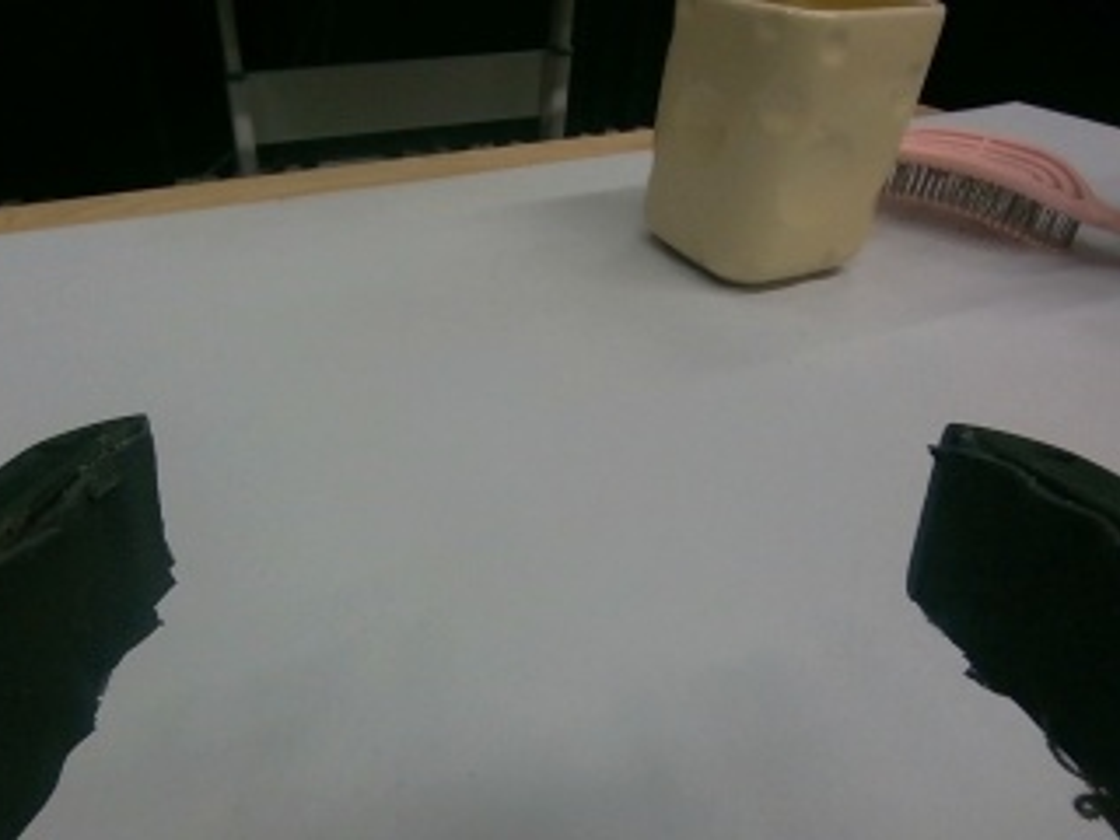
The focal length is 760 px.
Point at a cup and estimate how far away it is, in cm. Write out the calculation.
Pixel: (792, 134)
Edges: (655, 120), (898, 151)
Size in pixels = √((898 - 655)² + (151 - 120)²) = 245 px
Physical size ≈ 10.0 cm
Depth = focal length · physical size / size in pixels = 760 · 10.0 / 245 = 31.0 cm
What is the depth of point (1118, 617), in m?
0.065
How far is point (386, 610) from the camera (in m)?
0.191
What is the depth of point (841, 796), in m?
0.156
